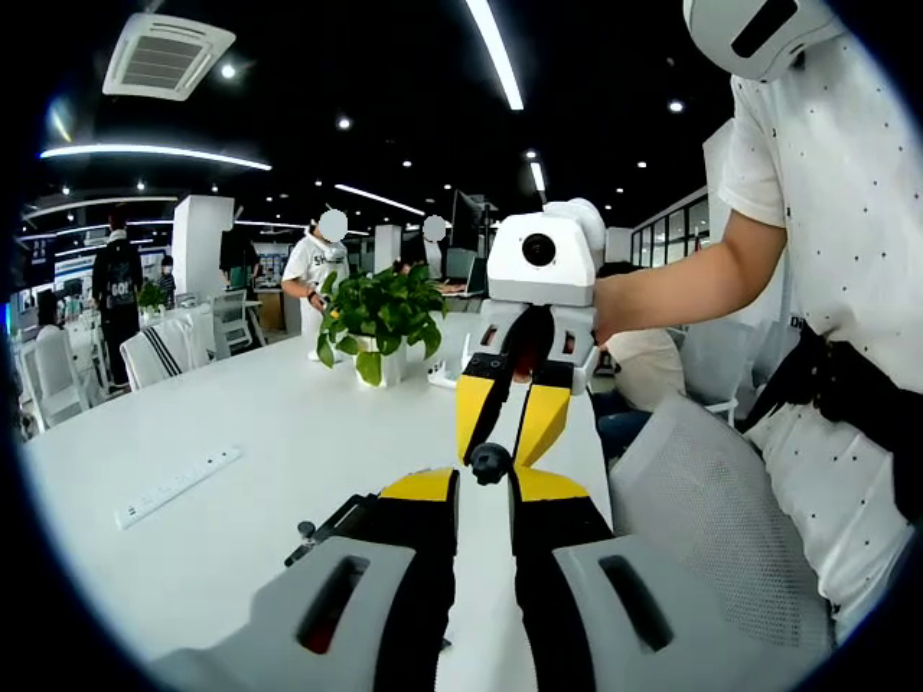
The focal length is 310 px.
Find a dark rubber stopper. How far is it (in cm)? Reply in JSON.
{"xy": [491, 462], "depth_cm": 11.9}
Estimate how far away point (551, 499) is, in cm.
8.5
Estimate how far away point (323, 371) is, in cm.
82.4
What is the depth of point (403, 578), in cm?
4.7
